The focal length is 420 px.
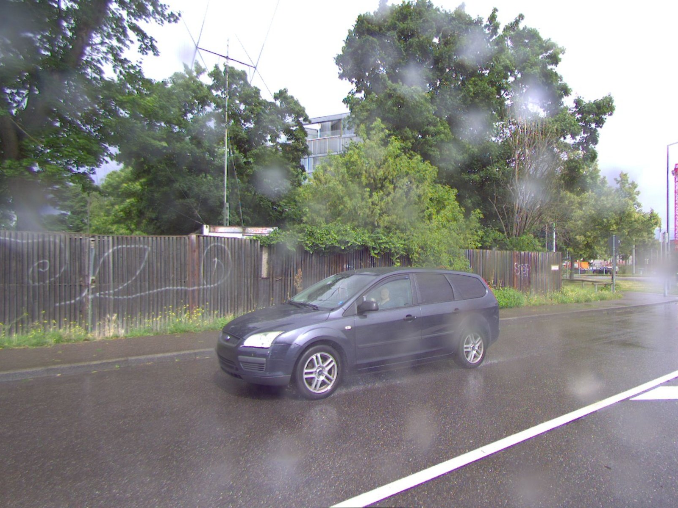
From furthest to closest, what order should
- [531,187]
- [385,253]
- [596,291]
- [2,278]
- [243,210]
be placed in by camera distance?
[243,210] → [531,187] → [596,291] → [385,253] → [2,278]

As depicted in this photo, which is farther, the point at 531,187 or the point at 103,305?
the point at 531,187

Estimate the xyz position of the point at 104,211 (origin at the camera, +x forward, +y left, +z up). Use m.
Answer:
(44.57, 23.91, 4.22)

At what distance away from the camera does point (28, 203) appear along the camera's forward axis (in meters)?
15.7

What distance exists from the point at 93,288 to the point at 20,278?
3.70 ft

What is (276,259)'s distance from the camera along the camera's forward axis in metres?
10.8

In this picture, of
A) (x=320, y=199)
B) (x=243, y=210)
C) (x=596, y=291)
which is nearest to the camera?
(x=320, y=199)

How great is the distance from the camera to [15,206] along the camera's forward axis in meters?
15.7

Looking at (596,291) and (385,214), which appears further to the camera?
(596,291)

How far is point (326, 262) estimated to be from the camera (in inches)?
457

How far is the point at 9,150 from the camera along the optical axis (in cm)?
1528

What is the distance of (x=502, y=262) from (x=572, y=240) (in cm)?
2884

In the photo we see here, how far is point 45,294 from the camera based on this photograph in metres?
8.34

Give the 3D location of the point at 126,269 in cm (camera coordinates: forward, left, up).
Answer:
(900, 440, -31)

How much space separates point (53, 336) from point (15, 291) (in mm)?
1034

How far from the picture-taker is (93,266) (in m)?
8.70

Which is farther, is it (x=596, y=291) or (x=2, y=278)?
(x=596, y=291)

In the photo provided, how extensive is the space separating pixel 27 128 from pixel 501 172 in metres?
17.9

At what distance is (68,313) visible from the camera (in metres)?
8.53

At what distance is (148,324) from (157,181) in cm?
2093

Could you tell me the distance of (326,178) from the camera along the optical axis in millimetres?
15827

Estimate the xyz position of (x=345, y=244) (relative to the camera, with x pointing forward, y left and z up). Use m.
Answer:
(11.78, -0.20, 0.25)

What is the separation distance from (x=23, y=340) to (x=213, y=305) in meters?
3.45
